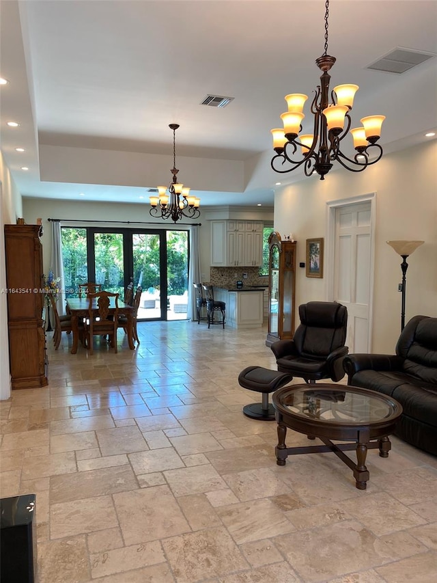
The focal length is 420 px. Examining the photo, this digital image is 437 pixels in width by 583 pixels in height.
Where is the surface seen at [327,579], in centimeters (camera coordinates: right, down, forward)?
(53, 140, 204)

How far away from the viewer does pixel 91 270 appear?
9.62 meters

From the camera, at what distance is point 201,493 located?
278 centimetres

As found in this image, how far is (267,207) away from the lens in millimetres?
10117

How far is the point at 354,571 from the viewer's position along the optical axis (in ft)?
6.85

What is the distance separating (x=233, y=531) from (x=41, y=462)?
1.65m

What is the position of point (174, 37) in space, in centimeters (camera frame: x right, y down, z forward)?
(-35, -199, 330)

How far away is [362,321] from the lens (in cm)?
552

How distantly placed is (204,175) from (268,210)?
10.1 feet

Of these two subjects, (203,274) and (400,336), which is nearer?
(400,336)

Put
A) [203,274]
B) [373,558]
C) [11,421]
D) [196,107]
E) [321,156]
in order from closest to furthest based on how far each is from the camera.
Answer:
1. [373,558]
2. [321,156]
3. [11,421]
4. [196,107]
5. [203,274]

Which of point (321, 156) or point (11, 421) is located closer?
point (321, 156)

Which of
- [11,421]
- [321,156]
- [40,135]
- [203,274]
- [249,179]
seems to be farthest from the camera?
[203,274]

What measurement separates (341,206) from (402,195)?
122 cm

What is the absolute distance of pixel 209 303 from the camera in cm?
940

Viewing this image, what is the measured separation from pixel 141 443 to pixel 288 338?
405cm

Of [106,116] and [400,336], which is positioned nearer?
[400,336]

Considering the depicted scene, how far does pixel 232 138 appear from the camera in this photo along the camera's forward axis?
620cm

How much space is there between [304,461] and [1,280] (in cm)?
363

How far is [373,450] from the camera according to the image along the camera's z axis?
11.1 feet

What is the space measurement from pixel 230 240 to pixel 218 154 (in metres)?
3.02

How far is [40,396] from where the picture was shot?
472 cm

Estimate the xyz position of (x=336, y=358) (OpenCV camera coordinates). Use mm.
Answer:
(1221, 689, 4324)
